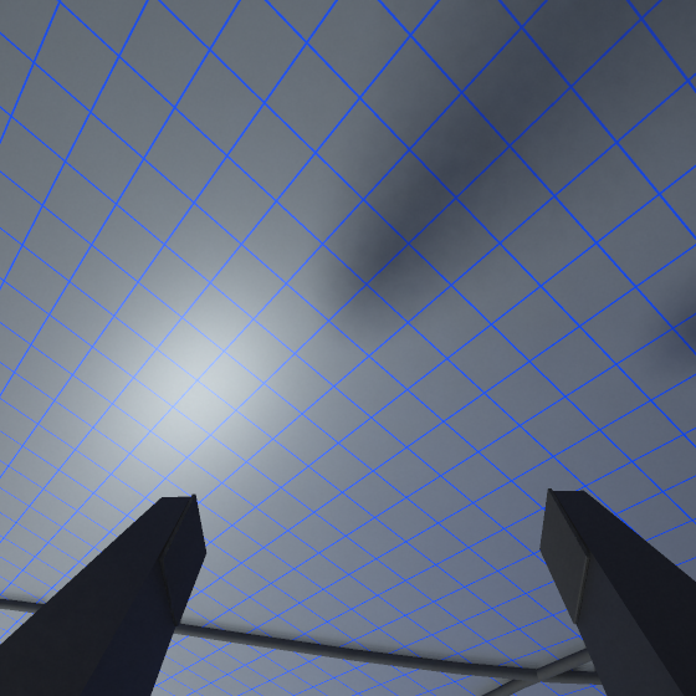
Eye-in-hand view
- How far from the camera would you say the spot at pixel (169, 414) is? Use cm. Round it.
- About 15 cm
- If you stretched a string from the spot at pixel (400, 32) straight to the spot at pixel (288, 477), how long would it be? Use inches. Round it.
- About 5 in
